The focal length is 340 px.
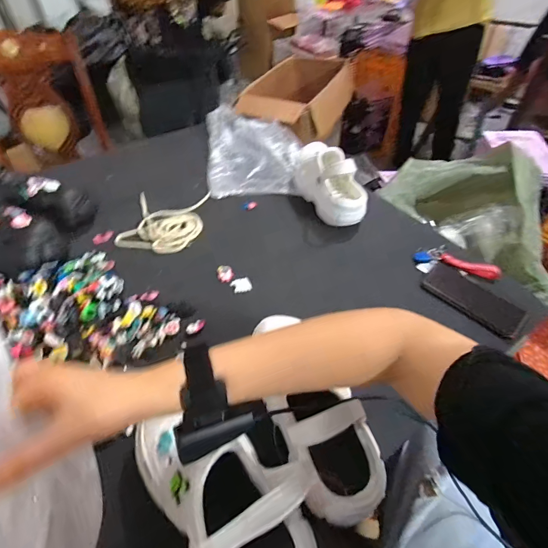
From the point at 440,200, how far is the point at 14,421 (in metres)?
1.03

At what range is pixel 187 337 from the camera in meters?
0.55

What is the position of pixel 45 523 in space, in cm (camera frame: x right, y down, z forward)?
(-17.2, 18.7, 25.4)

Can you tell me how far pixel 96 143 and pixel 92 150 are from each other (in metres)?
0.04

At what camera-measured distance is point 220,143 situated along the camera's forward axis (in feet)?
3.11

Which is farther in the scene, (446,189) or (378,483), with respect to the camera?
(446,189)

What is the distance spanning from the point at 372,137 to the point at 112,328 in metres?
2.35

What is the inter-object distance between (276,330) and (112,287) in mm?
433

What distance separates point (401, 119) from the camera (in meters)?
2.21

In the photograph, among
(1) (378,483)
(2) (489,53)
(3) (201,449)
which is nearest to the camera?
(3) (201,449)

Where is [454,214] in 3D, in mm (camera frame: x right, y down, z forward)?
(501, -165, 941)

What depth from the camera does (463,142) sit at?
87.89 inches

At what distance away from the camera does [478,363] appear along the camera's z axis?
26.7cm

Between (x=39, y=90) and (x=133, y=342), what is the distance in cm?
125.5

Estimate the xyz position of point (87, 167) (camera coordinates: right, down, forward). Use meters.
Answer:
(-0.796, -0.453, 1.441)

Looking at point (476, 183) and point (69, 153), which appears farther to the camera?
point (69, 153)

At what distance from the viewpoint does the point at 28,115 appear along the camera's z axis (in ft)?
4.17

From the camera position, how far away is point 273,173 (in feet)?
2.83

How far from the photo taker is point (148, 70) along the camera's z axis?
115.4 cm

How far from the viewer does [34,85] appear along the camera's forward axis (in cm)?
124.3

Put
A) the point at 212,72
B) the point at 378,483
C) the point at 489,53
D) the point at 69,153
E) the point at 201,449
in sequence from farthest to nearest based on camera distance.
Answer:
the point at 489,53 → the point at 69,153 → the point at 212,72 → the point at 378,483 → the point at 201,449

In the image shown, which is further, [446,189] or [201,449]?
[446,189]

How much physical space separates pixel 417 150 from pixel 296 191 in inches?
74.18
